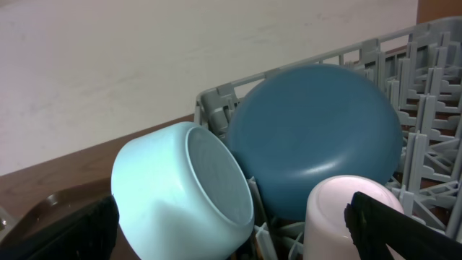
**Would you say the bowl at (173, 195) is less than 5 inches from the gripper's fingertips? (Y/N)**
Y

